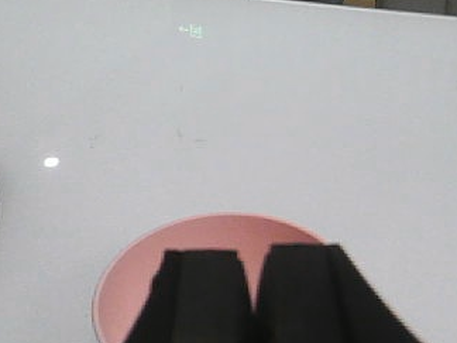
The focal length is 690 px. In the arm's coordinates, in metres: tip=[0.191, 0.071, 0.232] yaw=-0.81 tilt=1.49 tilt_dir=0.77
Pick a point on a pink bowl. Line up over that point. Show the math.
Pink bowl: at (248, 235)
Going straight down, the gripper lands at: (255, 300)
Error right in the picture ≈ -0.008 m
Error up in the picture ≈ 0.247 m
Picture right, in the arm's axes = (cos(yaw), sin(yaw)) = (cos(-0.81), sin(-0.81)) = (0.689, -0.724)
Picture up, in the arm's axes = (-sin(yaw), cos(yaw)) = (0.724, 0.689)
Move = error right × picture right + error up × picture up = -0.008 × (0.689, -0.724) + 0.247 × (0.724, 0.689) = (0.173, 0.176) m
Target = tip + move = (0.191, 0.071) + (0.173, 0.176) = (0.364, 0.247) m
Distance to move = √(0.173² + 0.176²) = 0.247 m
Lined up before moving (within 0.02 m)? 0.247 ≥ 0.02, so no
